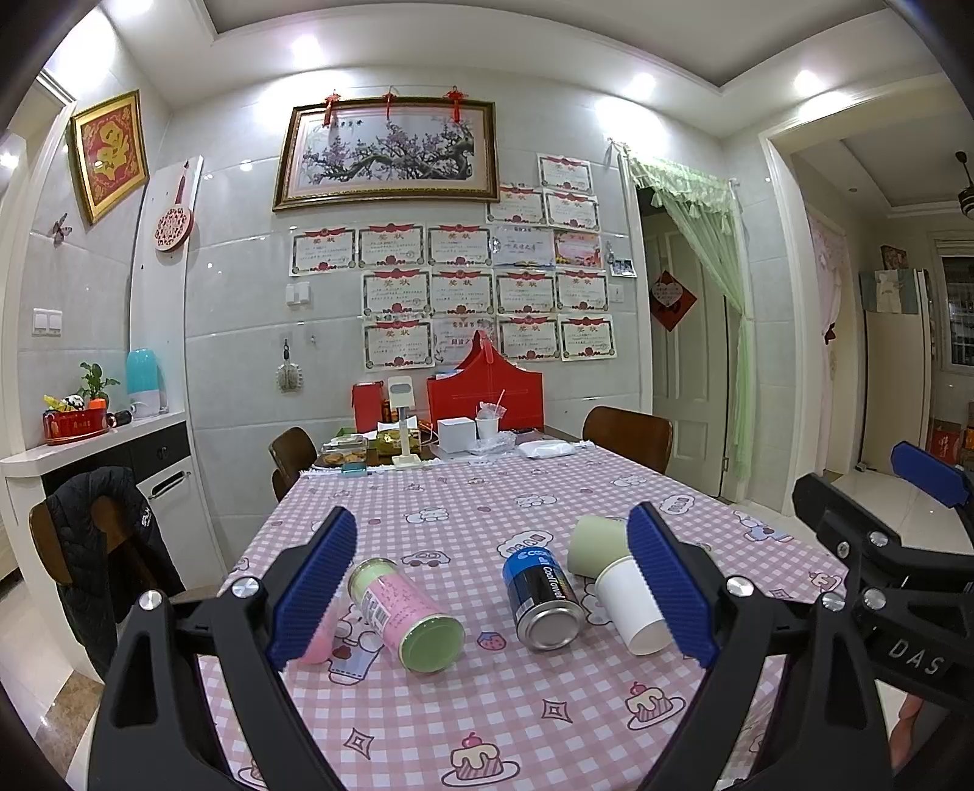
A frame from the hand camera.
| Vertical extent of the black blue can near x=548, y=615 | 7cm |
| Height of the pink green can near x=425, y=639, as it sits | 7cm |
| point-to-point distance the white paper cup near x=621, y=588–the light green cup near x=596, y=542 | 9cm |
